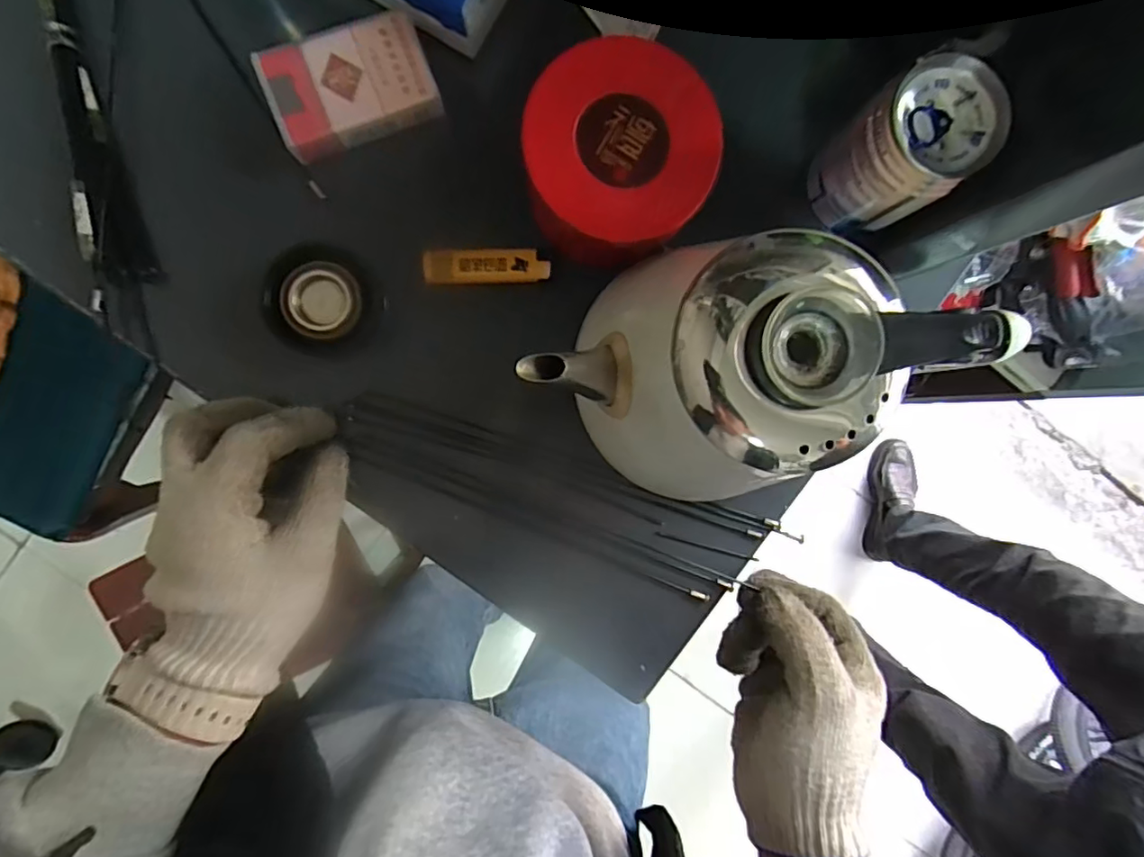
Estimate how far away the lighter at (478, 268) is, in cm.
34.4
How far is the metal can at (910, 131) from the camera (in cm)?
31.1
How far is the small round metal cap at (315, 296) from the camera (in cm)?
32.8
